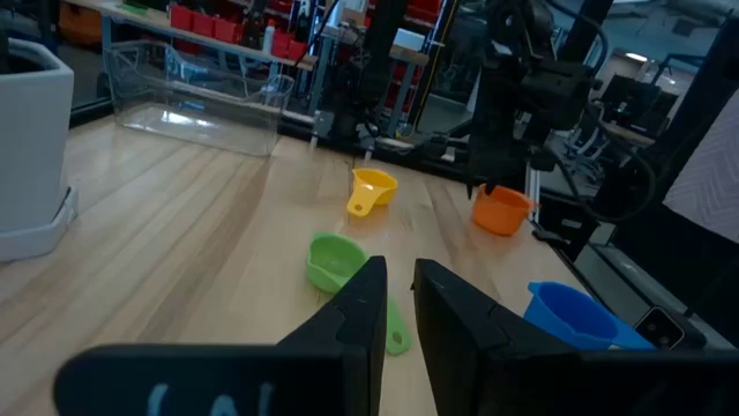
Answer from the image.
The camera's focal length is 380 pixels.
<question>With y measured upward from the image's bottom edge, which of the blue cup at (591, 318) or the orange cup at (501, 208) comes first when sorting by y descending?
A) the blue cup
B) the orange cup</question>
<answer>B)</answer>
<question>Does the blue cup at (591, 318) lie within pixel columns width / 2 to width?
A) yes
B) no</question>
<answer>A)</answer>
<question>If a radar at the camera scanned the scene, which of the orange cup at (501, 208) or the blue cup at (591, 318) would give the shorter echo delay?
A) the orange cup
B) the blue cup</question>
<answer>B)</answer>
<question>From the camera's view, which of the two is not the leftmost: the yellow cup at (375, 185) or the blue cup at (591, 318)?
A) the yellow cup
B) the blue cup</question>
<answer>B)</answer>
<question>Turn the photo upside down with a half-turn. Is the yellow cup at (375, 185) then to the right or left of the orange cup at (501, 208)?
A) right
B) left</question>
<answer>A)</answer>
<question>Which direction, right or left, would a camera pan that heads toward the orange cup at (501, 208)?
A) left
B) right</question>
<answer>B)</answer>
